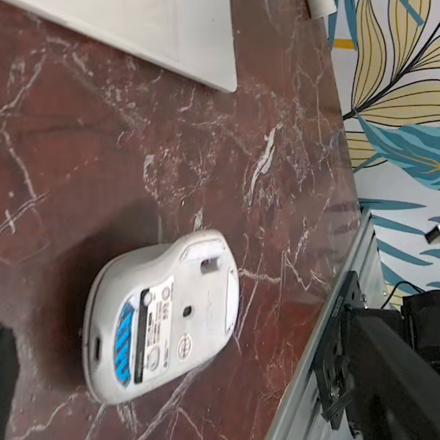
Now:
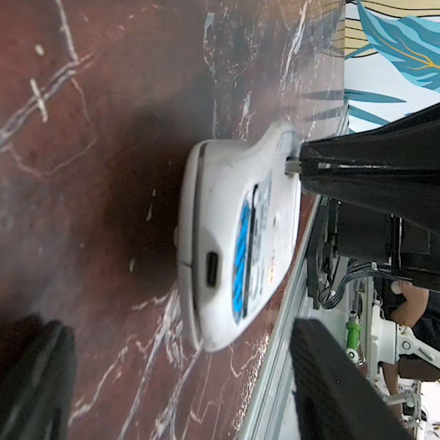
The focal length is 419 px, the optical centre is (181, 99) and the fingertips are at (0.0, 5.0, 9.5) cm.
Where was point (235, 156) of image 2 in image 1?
[131, 268]
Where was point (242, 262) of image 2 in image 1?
[127, 344]
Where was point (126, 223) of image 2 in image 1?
[70, 301]
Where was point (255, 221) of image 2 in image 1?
[147, 314]
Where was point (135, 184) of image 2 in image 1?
[80, 275]
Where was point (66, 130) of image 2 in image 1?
[27, 237]
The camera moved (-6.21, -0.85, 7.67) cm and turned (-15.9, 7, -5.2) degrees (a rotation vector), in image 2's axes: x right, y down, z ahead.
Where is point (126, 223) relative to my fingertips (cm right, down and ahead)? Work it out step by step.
Same point in image 1: (70, 301)
Lens distortion: small
Corrected for the turn = (70, 301) rotated by (15.9, -7, 5.2) degrees = (13, 165)
Shift in x = 13 - 126 = -113 px
Pixels from centre = 13 - 181 = -168 px
Depth = (focal length × move right - pixels from centre × move ahead) / shift = (419 × (-6.21) - (-168) × 7.67) / (-113) = (-2601.99 - (-1288.56)) / (-113) = -1313.43 / (-113) = 11.6 cm
Right of the camera ≈ -1.5 cm
Down from the camera ≈ 3.2 cm
Offset = (right, down, depth) - fingertips = (-1.5, 3.2, 11.6) - (0.0, 5.0, 9.5) = (-1.5, -1.8, 2.1) cm
Between the fingers? no
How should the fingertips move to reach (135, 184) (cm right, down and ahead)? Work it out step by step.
Same point in image 1: (80, 275)
Lens distortion: small
Corrected for the turn = (80, 275) rotated by (15.9, -7, 5.2) degrees = (23, 142)
Shift in x = 23 - 135 = -112 px
Pixels from centre = 23 - 181 = -158 px
Depth = (focal length × move right - pixels from centre × move ahead) / shift = (419 × (-6.21) - (-158) × 7.67) / (-112) = (-2601.99 - (-1211.86)) / (-112) = -1390.13 / (-112) = 12.4 cm
Right of the camera = (x - centre x) × depth / focal length = (135 - 181) × 12.4 / 419 = -1.4 cm
Down from the camera = (y - centre y) × depth / focal length = (184 - 99) × 12.4 / 419 = 2.5 cm
Offset = (right, down, depth) - fingertips = (-1.4, 2.5, 12.4) - (0.0, 5.0, 9.5) = (-1.4, -2.5, 2.9) cm
Between the fingers? no
